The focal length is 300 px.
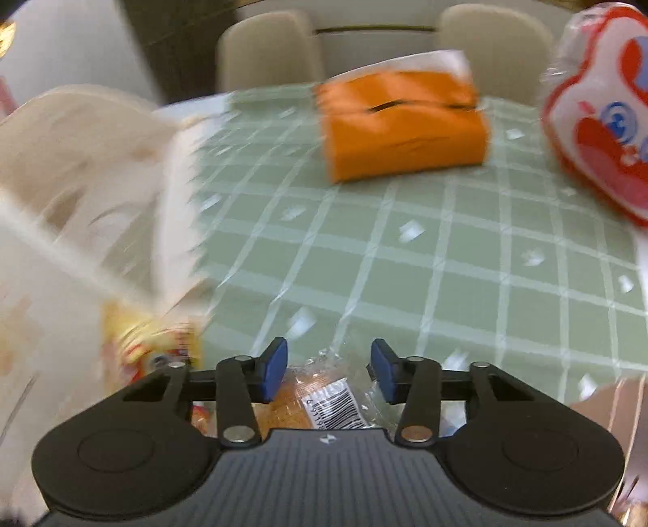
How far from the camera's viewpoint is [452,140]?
0.749 ft

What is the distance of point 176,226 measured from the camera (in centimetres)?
27.0

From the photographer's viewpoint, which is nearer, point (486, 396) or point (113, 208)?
point (486, 396)

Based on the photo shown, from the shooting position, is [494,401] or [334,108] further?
[334,108]

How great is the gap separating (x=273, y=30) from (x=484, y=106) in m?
0.926

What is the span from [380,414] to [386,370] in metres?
0.055

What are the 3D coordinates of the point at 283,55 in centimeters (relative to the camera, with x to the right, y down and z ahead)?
(-16.2, -78.4, 87.0)

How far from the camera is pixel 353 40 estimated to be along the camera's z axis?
2.811 ft

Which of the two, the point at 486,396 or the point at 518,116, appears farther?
the point at 518,116

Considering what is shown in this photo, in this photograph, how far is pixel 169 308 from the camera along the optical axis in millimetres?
210

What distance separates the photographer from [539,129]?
27.5 centimetres

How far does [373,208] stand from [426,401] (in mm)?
193

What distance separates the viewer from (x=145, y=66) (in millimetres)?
1247

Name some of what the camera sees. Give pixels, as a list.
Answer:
- wrapped bread [324, 401]

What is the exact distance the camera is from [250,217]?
26.3 centimetres

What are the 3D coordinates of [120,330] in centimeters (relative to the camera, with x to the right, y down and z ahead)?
(-14.0, 3.9, 16.6)

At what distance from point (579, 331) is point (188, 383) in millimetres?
226

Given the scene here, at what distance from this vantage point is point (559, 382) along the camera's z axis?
0.450 ft
